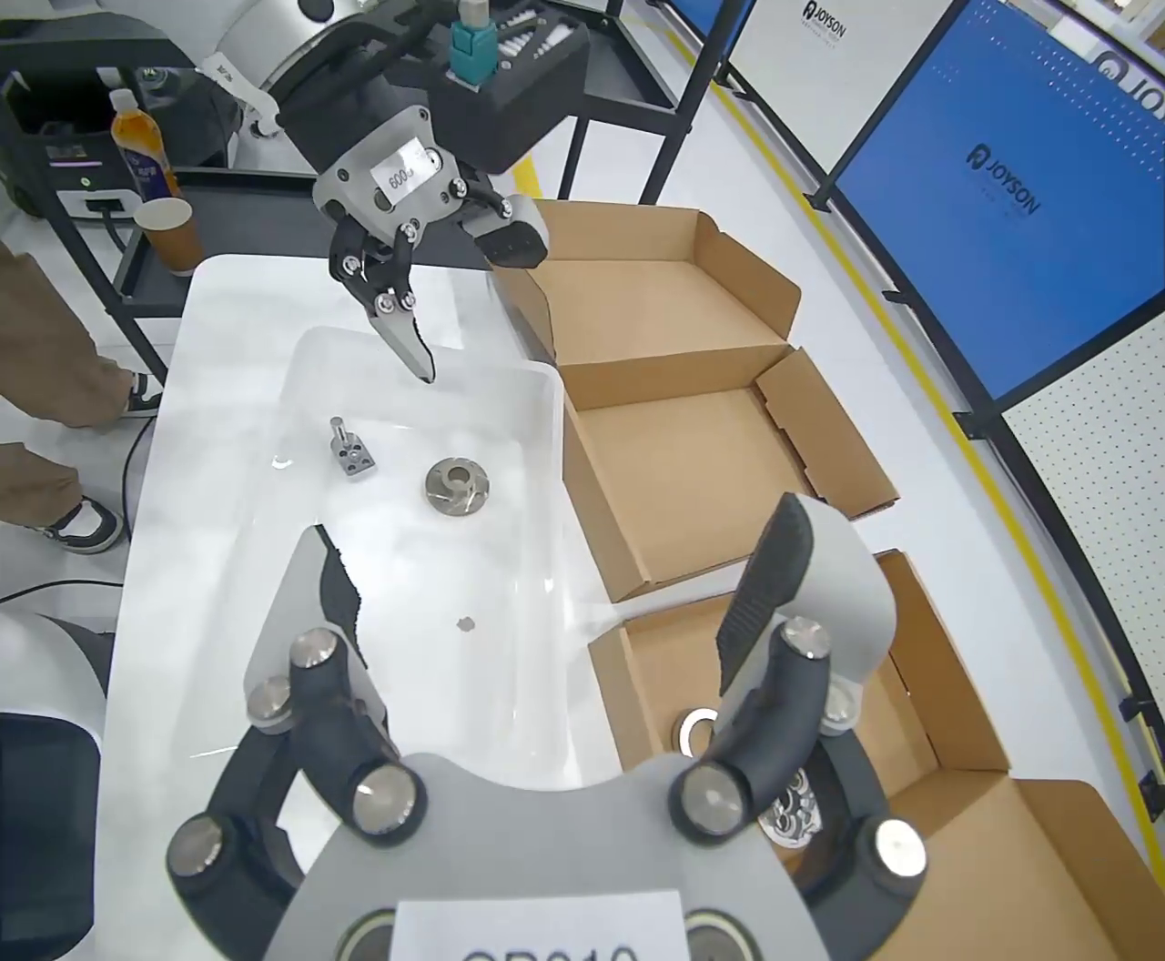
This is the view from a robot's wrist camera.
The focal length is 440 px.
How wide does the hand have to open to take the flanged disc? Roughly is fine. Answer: 2 inches.
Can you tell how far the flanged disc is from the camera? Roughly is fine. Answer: 15 inches.
